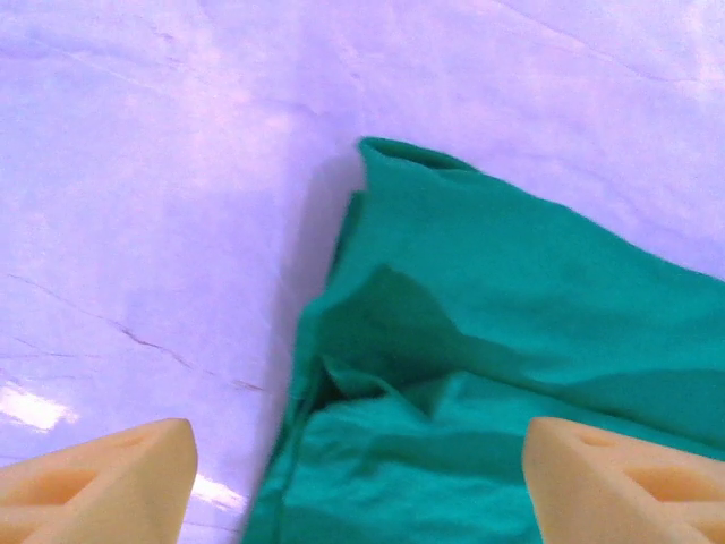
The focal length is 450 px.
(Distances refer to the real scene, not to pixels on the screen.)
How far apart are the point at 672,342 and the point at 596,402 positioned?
0.133 feet

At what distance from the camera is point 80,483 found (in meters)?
0.07

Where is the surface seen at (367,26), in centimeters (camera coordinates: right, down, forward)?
(0.4, -7.9, 14.2)

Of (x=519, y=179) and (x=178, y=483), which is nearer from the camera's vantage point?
(x=178, y=483)

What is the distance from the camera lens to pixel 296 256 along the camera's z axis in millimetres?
143

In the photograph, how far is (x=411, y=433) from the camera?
15.6cm

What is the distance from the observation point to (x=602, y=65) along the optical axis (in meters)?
0.17

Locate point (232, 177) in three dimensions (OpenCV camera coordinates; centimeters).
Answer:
(-3.8, -2.9, 13.5)

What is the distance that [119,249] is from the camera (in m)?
0.13

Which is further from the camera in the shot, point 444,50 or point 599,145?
point 599,145

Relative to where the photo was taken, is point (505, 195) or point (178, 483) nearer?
point (178, 483)

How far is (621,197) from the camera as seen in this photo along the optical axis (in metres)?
0.18

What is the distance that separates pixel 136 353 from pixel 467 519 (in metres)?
0.13

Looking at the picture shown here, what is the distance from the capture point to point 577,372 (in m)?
0.17

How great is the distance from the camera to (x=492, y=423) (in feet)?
0.54

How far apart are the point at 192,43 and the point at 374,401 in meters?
0.12

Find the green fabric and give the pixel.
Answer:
(499, 329)

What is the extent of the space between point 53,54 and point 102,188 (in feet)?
0.12
